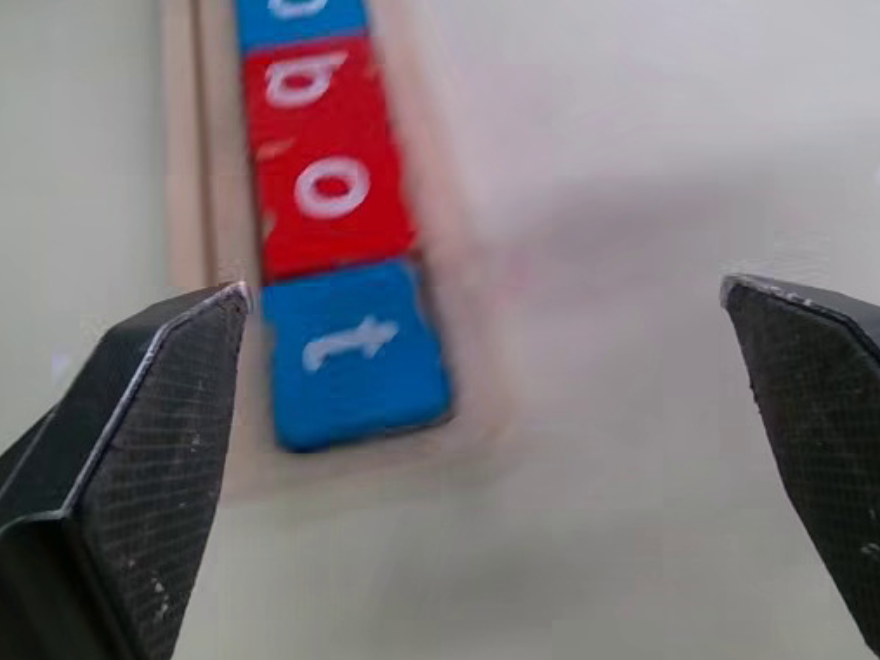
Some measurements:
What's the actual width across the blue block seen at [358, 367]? 32 millimetres.
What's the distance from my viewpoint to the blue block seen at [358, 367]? 130 millimetres.
